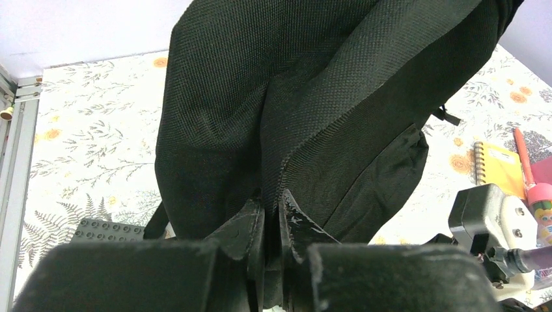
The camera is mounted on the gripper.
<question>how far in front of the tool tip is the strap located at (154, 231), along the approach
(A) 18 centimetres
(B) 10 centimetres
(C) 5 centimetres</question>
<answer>B</answer>
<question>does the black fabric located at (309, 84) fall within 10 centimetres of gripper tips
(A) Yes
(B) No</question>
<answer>A</answer>
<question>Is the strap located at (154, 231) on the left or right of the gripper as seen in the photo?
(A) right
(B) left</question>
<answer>B</answer>
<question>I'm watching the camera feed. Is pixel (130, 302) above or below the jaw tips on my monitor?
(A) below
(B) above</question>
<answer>A</answer>
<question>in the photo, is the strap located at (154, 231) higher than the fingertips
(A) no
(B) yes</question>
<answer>A</answer>
